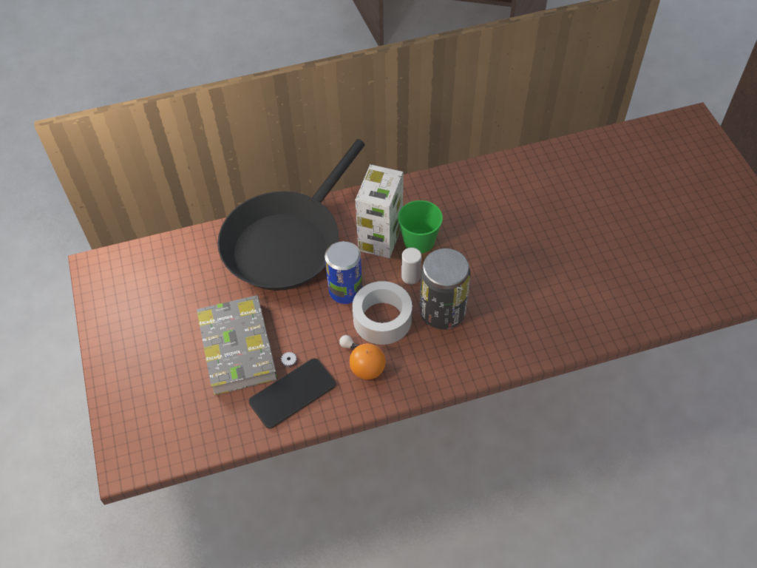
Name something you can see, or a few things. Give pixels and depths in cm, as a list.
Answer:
- pan (282, 234): 182.8 cm
- phone (292, 393): 161.9 cm

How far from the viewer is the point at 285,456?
2212 millimetres

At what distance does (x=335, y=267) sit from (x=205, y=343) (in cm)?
28.0

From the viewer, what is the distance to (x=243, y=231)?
1.835 m

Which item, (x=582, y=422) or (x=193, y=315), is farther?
(x=582, y=422)

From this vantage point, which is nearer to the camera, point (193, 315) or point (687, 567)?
point (193, 315)

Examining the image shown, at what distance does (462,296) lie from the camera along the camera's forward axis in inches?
63.84

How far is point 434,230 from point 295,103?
0.523m

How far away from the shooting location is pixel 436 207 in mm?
1767

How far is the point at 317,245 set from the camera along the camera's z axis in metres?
1.812

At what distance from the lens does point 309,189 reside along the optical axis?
228.9cm

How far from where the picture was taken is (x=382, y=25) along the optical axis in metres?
2.967

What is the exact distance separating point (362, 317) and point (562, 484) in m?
0.807

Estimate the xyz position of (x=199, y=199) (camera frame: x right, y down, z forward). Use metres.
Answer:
(-0.440, -0.208, 2.196)

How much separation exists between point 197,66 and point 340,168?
53.69 inches

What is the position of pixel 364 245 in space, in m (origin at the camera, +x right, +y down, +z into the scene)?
(-0.027, -0.076, 1.786)

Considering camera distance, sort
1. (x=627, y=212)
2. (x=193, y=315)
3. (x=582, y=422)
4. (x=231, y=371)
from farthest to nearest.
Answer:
1. (x=582, y=422)
2. (x=627, y=212)
3. (x=193, y=315)
4. (x=231, y=371)

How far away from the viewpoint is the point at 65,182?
2.022 m
